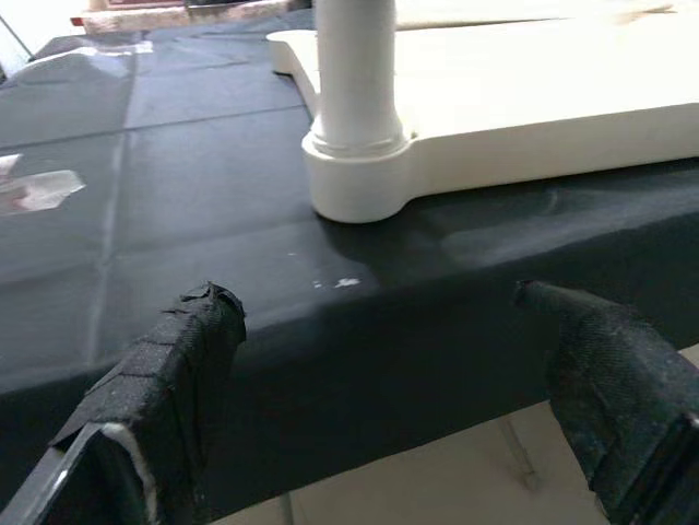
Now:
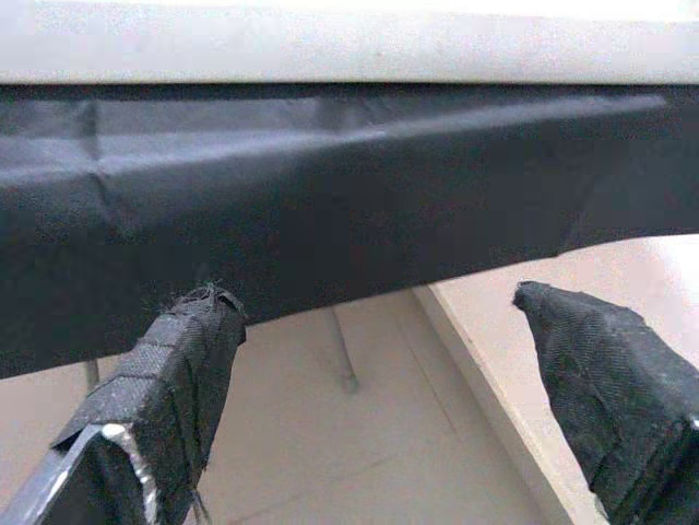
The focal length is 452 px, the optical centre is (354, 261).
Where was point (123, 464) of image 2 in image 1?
on the gripper
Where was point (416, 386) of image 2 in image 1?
hidden
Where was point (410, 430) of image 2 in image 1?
out of view
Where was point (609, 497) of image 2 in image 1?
on the gripper
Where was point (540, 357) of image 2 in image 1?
on the gripper
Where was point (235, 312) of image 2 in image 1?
on the gripper
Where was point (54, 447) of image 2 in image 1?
on the gripper
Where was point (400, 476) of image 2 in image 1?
out of view
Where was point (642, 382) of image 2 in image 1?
on the gripper
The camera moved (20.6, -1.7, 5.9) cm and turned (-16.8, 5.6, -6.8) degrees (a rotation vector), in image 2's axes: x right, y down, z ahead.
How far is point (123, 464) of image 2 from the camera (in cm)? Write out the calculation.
In image 1: it moves with the camera, so can't triangulate
Depth by eye: about 6.1 cm
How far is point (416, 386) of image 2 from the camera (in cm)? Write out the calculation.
In image 1: hidden, so can't triangulate
Depth by eye: about 87.8 cm
